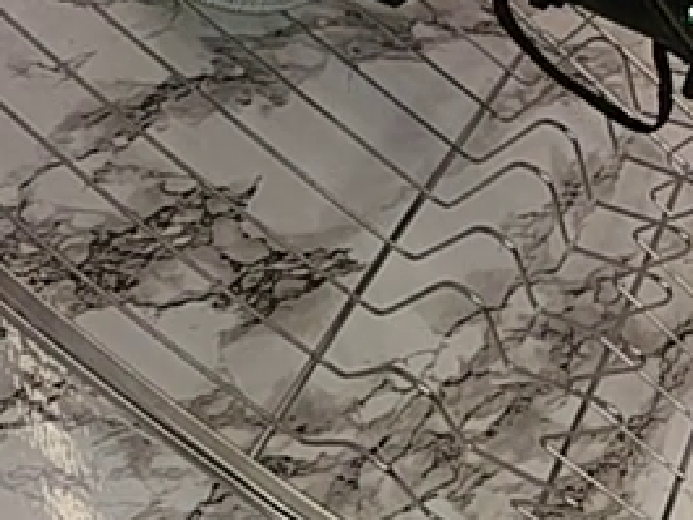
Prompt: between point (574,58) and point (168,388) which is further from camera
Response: Point (574,58).

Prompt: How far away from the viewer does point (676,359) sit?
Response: 16.8 inches.

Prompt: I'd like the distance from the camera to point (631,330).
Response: 16.6 inches.

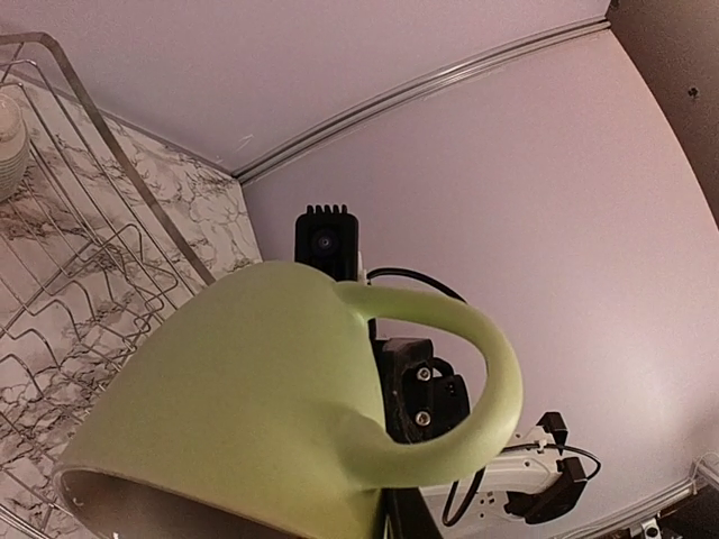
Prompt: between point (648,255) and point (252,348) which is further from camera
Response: Point (648,255).

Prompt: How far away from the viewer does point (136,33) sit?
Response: 14.0 inches.

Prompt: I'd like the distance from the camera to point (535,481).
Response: 12.4 inches.

